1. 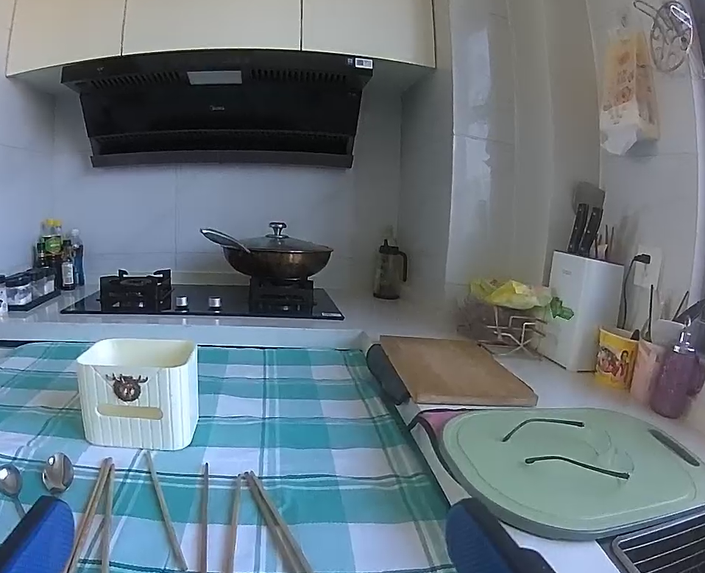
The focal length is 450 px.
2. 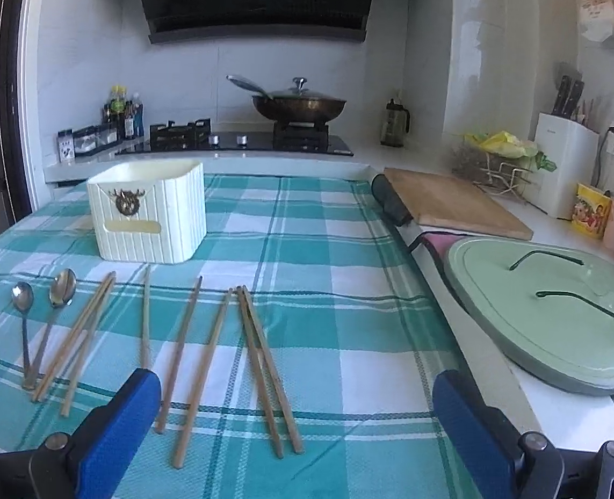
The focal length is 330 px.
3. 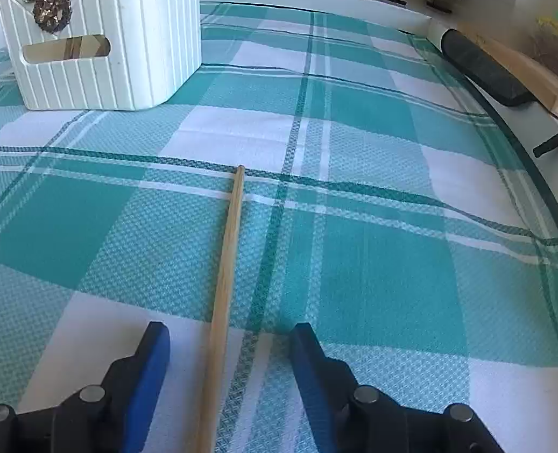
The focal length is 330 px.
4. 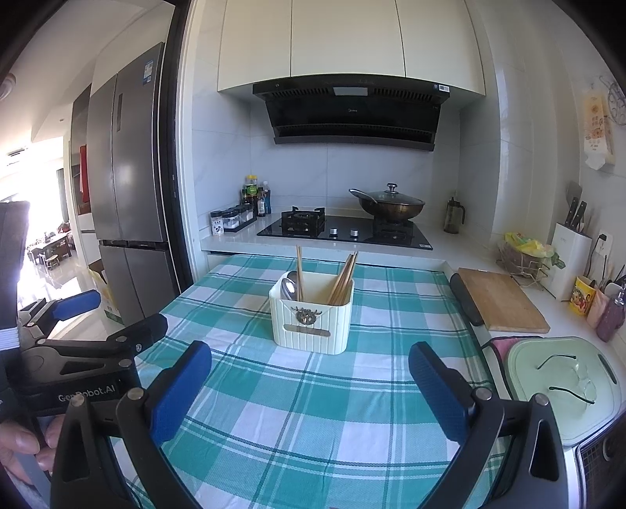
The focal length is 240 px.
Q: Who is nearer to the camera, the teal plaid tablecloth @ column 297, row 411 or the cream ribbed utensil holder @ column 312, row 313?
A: the teal plaid tablecloth
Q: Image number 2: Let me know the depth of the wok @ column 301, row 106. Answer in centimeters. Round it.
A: 95 centimetres
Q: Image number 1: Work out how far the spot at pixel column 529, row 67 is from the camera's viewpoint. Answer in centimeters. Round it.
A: 106 centimetres
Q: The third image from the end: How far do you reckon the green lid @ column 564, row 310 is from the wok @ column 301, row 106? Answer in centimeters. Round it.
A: 89 centimetres
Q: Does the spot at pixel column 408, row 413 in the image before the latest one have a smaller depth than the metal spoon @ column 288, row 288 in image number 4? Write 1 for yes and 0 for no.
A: 1
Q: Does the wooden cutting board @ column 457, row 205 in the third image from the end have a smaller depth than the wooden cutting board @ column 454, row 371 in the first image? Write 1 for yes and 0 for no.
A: 1
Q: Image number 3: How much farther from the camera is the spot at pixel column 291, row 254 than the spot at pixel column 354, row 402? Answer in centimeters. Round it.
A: 8 centimetres
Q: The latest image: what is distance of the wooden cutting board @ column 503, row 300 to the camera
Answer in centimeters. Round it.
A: 49 centimetres
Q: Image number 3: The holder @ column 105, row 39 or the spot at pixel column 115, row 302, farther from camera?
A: the holder @ column 105, row 39
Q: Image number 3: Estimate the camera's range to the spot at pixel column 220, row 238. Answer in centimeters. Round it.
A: 15 centimetres
